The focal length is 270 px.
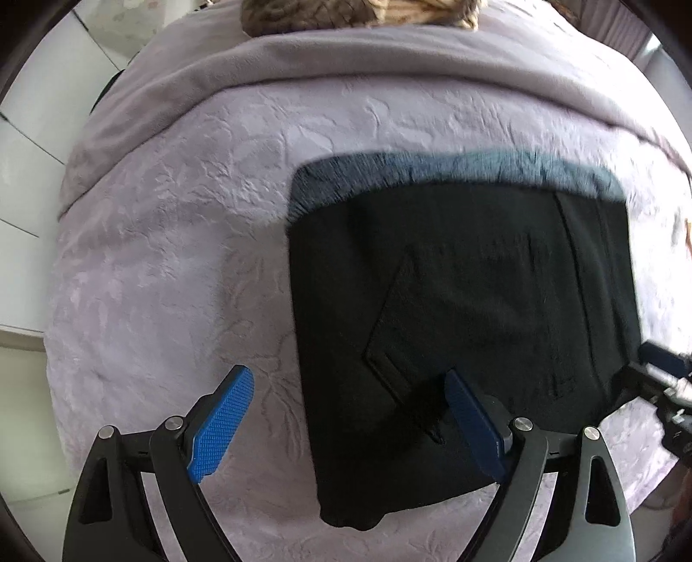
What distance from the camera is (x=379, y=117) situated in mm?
232

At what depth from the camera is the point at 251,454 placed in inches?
7.16

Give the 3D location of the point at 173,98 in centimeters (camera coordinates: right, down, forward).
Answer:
(-23.4, -26.2, 22.9)

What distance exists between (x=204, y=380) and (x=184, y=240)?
12.9cm

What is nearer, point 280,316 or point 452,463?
point 452,463

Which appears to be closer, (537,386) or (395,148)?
(537,386)

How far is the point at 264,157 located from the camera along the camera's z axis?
0.721 ft

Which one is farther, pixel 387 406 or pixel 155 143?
pixel 155 143

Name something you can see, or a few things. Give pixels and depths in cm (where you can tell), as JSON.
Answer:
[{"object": "lilac bedspread", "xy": [172, 259], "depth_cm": 21.4}, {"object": "grey blanket", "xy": [346, 60]}]

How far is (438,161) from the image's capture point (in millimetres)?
189

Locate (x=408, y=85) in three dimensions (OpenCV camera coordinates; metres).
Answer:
(0.075, -0.252, 0.246)

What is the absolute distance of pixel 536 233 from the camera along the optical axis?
151 mm

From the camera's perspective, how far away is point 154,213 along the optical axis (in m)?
0.222

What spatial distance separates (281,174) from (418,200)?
5.03 inches

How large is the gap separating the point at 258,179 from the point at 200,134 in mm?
111

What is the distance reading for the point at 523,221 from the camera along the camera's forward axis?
0.153 metres

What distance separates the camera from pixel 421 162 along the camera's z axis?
18.8cm

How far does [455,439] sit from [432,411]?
0.073 ft
